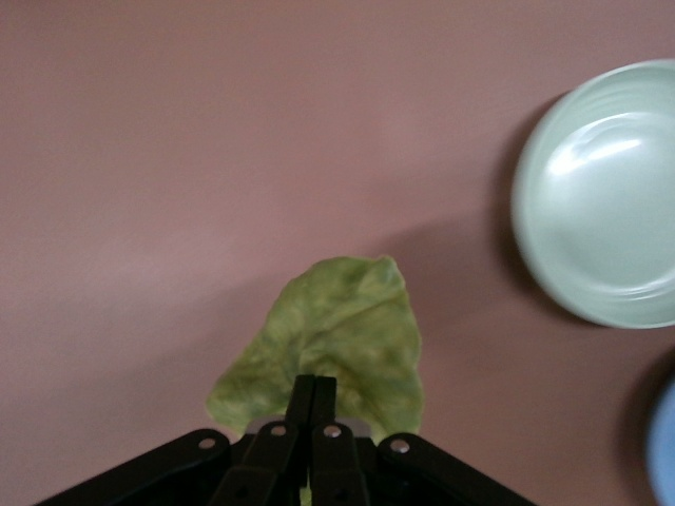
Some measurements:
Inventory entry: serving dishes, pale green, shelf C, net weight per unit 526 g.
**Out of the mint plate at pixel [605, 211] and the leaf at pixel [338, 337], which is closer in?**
the leaf

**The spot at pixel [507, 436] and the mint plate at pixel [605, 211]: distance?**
~207 mm

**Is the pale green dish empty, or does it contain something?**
The pale green dish is empty.

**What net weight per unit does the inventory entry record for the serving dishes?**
The inventory entry records a net weight of 526 g per unit.

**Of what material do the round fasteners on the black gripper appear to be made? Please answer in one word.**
Metal

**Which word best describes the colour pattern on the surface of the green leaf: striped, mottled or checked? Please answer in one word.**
Mottled

